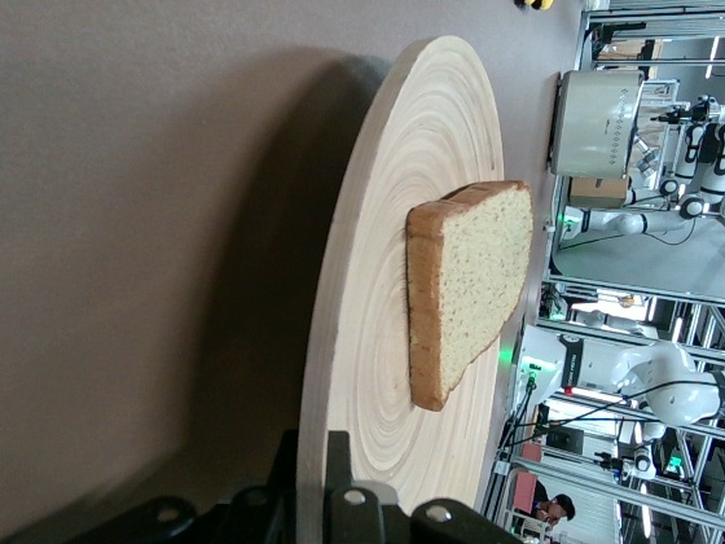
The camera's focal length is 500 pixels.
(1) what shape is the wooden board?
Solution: it's round, like a flat disc.
(2) What is the distance between the camera and the surface at <202, 387>?
Solution: About 14.6 centimetres
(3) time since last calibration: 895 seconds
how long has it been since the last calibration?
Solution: it's been 895 seconds.
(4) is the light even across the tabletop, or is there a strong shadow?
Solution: there's a strong dark shadow falling across the table.
(5) the depth at the plate at <404, 207>?
Solution: About 22.9 centimetres
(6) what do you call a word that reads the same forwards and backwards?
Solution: a palindrome
(7) The bread at <466, 279> or the surface at <132, 29>, farther from camera?
Solution: The bread at <466, 279>
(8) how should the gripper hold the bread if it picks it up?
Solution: grip it gently so the soft slice doesn't get squashed or torn.
